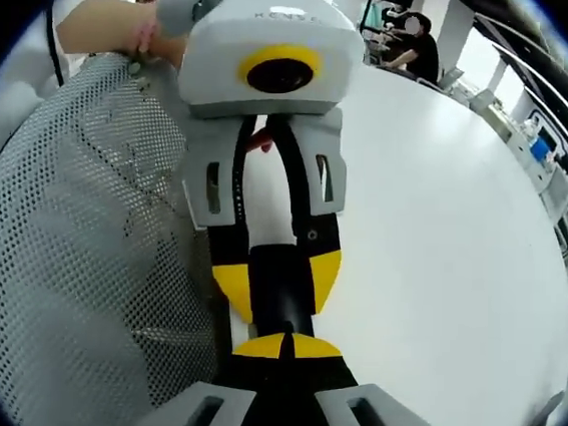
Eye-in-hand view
What's the depth of the spot at (231, 123) in this frame?
~9.7 centimetres
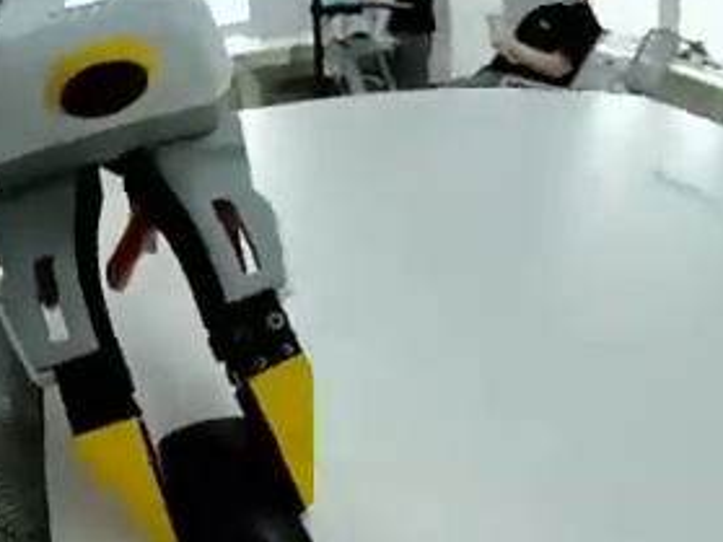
What's the depth of the spot at (418, 73) in this frame?
~248.9 centimetres
